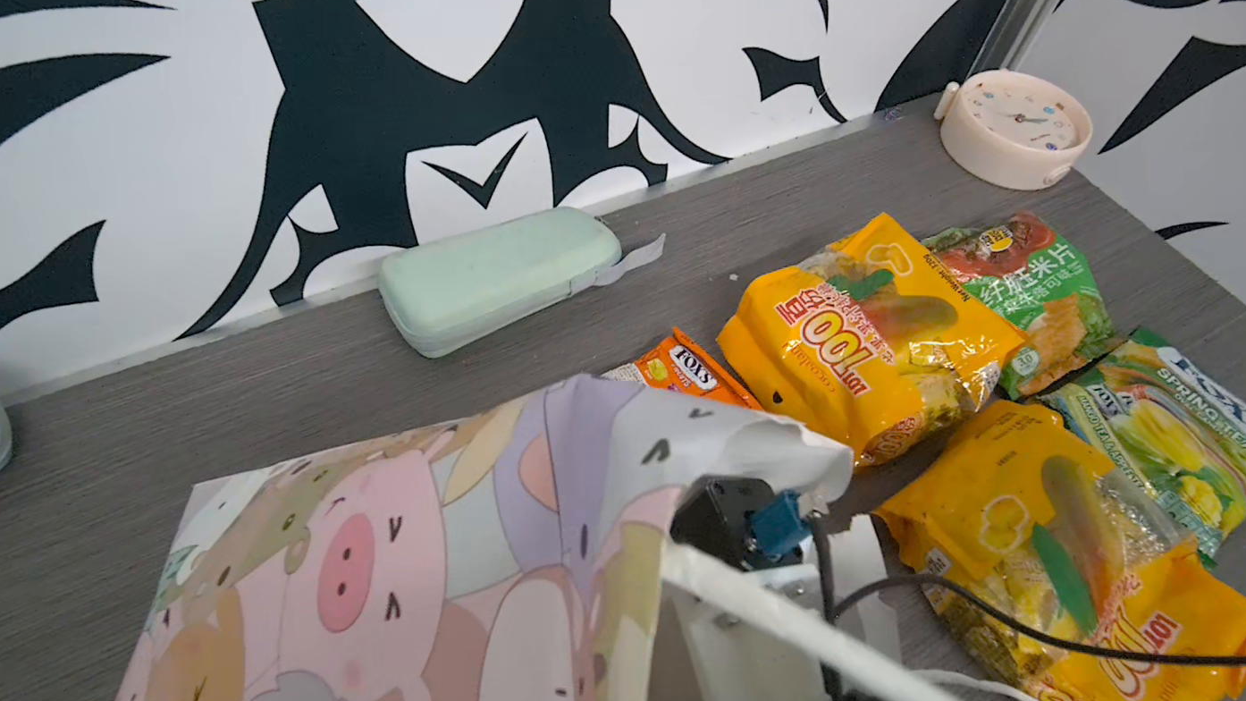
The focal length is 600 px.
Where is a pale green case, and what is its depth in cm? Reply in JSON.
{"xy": [469, 282], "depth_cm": 42.2}
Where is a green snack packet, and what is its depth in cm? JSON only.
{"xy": [1178, 431], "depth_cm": 40.2}
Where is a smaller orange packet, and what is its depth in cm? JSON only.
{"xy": [677, 367], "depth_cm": 42.5}
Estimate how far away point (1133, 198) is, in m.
0.61
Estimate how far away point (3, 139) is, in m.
0.33
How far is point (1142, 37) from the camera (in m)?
0.56
